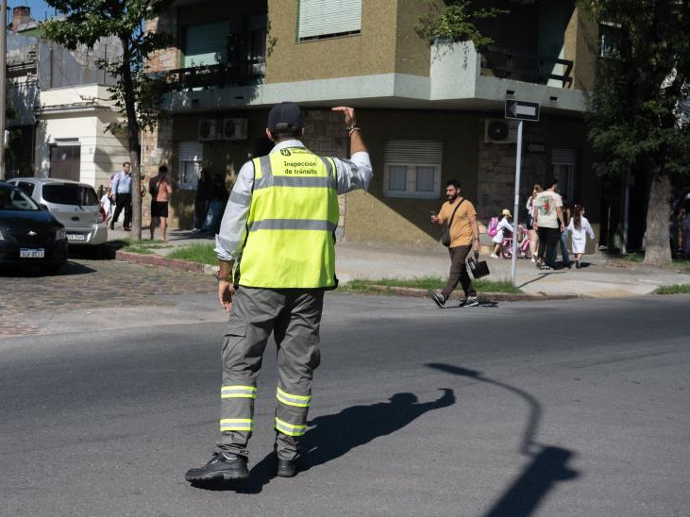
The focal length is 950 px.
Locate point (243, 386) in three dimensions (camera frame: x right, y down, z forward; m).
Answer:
(-0.50, 0.63, 4.72)

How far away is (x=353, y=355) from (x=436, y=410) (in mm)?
2310

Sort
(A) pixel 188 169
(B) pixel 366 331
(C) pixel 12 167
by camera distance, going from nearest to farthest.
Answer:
(B) pixel 366 331 < (A) pixel 188 169 < (C) pixel 12 167

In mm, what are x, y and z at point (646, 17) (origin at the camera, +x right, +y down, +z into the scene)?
(5861, -4694, 18488)

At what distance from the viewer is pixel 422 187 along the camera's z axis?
22.7 metres

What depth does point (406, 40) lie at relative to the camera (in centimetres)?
1996

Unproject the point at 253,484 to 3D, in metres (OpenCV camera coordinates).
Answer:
(-0.46, 1.14, 4.79)

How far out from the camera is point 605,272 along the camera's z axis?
63.2 ft

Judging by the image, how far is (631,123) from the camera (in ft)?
63.6

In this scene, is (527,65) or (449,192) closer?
(449,192)

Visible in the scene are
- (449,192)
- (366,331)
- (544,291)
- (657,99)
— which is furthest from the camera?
(657,99)

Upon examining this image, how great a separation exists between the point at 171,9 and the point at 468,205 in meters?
17.0

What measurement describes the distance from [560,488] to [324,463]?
1259 mm

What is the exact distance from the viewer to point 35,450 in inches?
207

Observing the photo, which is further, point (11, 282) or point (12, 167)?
point (12, 167)

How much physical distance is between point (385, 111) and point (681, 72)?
674 centimetres

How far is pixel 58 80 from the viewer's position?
32762 millimetres

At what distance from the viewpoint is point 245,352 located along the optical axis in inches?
187

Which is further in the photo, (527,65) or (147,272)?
(527,65)

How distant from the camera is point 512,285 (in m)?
15.5

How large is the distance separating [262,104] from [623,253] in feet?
32.3

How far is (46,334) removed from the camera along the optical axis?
31.7 feet

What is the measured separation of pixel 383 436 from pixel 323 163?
6.00 ft
